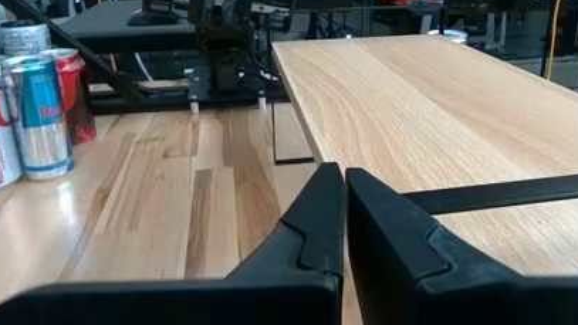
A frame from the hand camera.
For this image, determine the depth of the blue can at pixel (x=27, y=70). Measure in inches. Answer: about 19 in
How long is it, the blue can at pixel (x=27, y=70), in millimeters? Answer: about 140 mm
